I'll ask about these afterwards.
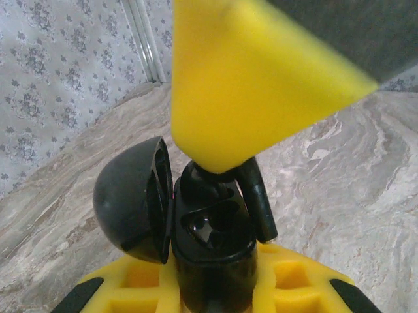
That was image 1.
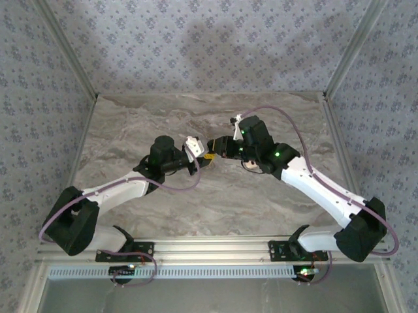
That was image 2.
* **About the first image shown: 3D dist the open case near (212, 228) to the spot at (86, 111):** 64.5cm.
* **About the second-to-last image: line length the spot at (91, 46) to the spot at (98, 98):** 12.1cm.
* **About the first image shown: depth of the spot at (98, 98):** 64.5cm.
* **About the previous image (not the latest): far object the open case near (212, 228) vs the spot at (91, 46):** The spot at (91, 46).
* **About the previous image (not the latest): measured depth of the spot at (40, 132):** 52.1cm.
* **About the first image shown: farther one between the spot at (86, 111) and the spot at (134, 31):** The spot at (134, 31).
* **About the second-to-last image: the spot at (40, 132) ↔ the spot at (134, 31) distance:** 38.6cm.
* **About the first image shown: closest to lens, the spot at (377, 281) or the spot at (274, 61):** The spot at (274, 61).
